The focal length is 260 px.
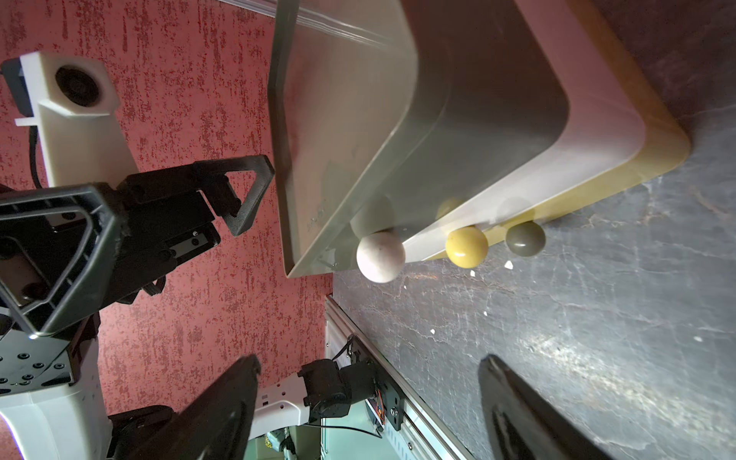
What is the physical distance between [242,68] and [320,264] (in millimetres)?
646

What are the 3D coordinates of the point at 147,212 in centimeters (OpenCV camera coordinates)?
(-15.5, -0.8, 18.6)

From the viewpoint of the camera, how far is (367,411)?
0.539 metres

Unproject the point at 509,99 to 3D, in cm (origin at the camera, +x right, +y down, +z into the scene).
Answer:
(4.3, -3.4, 7.6)

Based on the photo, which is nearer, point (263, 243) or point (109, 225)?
point (109, 225)

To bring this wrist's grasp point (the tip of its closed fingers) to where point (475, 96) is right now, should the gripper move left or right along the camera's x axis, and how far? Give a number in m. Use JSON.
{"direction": "right", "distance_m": 0.030}

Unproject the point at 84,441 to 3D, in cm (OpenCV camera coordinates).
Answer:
(-30.1, 21.8, 27.9)

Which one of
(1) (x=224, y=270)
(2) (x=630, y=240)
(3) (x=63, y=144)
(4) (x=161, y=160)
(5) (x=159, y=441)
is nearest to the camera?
(5) (x=159, y=441)

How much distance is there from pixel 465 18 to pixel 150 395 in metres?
0.900

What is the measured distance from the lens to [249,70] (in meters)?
0.640

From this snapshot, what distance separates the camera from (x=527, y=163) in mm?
105

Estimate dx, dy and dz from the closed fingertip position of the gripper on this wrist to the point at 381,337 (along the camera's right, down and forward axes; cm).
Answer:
(3.5, 15.7, 41.5)

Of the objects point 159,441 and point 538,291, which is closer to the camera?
point 159,441

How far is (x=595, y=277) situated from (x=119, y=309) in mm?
836

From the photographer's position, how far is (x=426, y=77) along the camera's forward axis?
2.42 inches

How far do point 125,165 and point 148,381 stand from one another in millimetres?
681

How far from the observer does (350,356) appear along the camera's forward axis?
2.001 ft

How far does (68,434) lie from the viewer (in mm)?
259

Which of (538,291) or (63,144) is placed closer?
(63,144)

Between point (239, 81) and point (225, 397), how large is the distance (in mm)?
721

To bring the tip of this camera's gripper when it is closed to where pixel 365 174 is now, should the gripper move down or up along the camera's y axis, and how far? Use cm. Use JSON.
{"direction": "up", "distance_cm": 6.6}

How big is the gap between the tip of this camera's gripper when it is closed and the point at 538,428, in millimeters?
53

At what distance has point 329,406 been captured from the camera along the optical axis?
44.2 cm

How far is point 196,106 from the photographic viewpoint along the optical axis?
1.963 ft

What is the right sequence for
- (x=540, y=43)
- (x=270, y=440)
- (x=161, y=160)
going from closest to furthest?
(x=540, y=43) → (x=270, y=440) → (x=161, y=160)

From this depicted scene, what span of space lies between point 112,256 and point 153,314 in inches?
25.55

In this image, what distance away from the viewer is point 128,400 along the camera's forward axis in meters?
0.610
